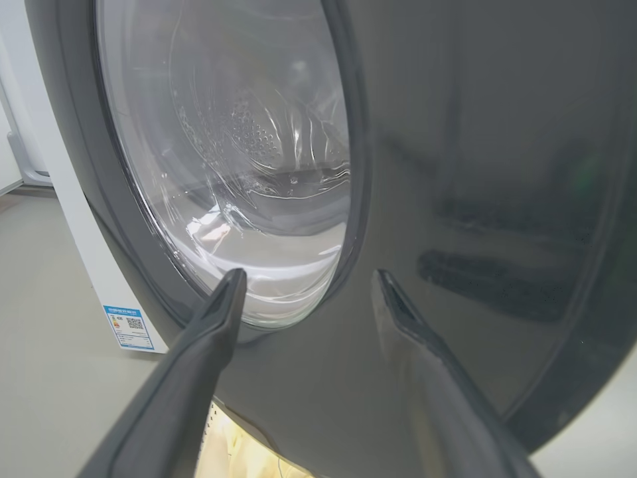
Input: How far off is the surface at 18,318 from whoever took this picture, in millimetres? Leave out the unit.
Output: 664
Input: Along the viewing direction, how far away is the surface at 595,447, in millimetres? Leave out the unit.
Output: 538
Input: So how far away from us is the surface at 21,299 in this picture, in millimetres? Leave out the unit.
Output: 713
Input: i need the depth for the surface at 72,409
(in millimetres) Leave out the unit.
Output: 519
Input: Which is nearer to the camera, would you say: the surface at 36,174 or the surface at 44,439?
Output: surface at 44,439
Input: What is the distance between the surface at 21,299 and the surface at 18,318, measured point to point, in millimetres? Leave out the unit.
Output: 72
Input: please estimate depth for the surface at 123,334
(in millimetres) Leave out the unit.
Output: 569
